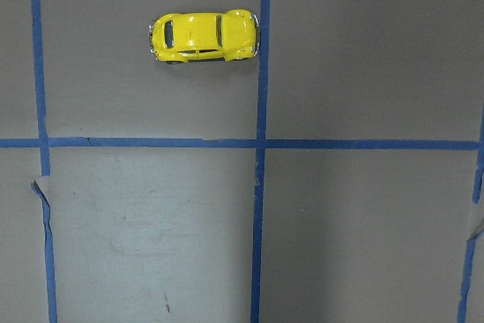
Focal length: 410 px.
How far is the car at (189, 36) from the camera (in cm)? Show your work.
Actual size ≈ 11.3 cm
Edges: (149, 39), (259, 33)
Size in the image = √((259 − 149)² + (39 − 33)²) = 110 px
Distance = focal length × actual size / size in the image = 410 × 11.3 / 110 = 42.1 cm
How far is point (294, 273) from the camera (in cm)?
47.5
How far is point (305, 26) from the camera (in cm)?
43.1
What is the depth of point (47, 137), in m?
0.46
